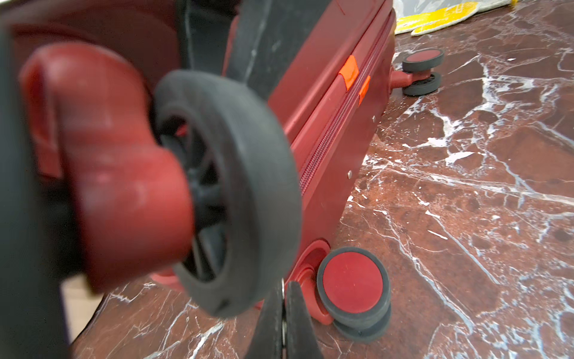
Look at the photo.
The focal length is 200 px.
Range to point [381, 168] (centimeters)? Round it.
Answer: That's 27 cm.
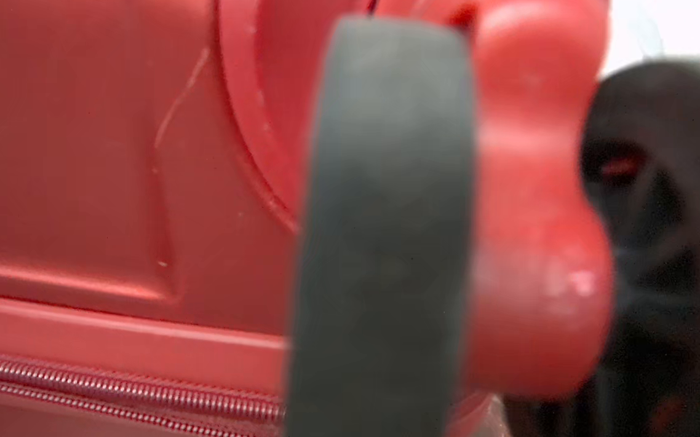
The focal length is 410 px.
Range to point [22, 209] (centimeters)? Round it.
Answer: That's 9 cm.
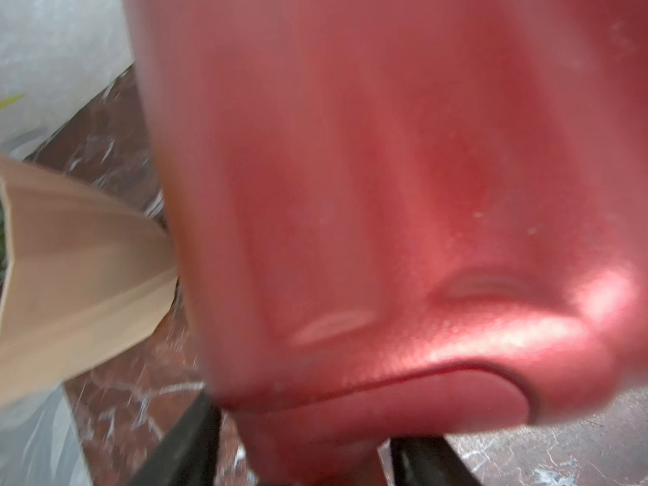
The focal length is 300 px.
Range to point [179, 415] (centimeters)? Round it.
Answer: That's 33 cm.
